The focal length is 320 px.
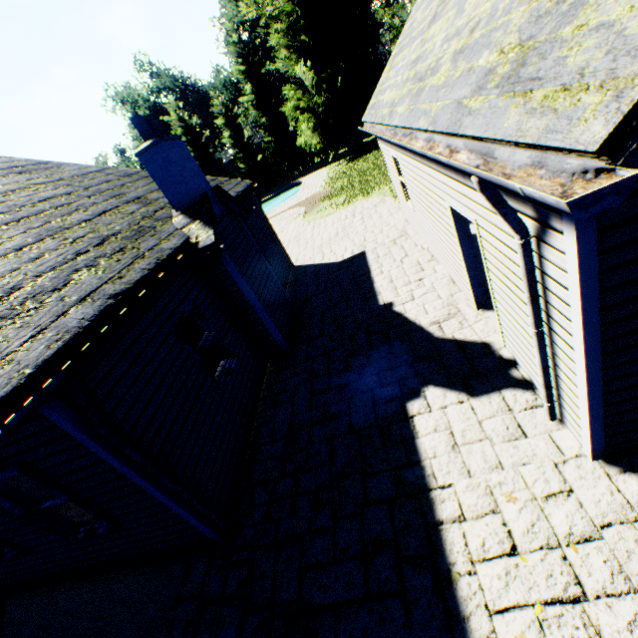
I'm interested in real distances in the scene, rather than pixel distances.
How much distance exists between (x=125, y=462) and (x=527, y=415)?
4993 millimetres

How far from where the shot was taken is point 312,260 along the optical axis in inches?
498

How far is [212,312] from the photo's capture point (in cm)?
657

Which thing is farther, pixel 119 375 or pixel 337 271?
pixel 337 271

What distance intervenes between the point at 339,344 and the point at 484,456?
385 centimetres

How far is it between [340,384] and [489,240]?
3625 millimetres

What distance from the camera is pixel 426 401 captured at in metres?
5.00

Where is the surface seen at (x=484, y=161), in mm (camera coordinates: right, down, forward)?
(1314, -1243, 2525)

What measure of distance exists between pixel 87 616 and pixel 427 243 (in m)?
10.2

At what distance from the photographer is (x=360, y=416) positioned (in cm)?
536

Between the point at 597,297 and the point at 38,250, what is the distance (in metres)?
6.68

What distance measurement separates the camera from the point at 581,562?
2879mm

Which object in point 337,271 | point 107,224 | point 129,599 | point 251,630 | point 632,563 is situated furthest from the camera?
point 337,271

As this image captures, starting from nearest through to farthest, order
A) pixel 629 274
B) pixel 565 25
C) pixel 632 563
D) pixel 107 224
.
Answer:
pixel 565 25 → pixel 629 274 → pixel 632 563 → pixel 107 224

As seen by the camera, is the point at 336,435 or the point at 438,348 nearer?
the point at 336,435

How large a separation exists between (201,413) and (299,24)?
3398cm

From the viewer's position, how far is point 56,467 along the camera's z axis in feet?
12.4

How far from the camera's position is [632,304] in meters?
2.43

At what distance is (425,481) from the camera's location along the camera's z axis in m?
4.05

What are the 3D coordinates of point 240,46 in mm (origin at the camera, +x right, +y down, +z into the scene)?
(-8824, -30742, 35969)

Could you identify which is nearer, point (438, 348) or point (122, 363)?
point (122, 363)

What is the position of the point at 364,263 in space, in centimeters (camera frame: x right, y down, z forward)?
(145, -176, 1017)

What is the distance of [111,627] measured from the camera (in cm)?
441
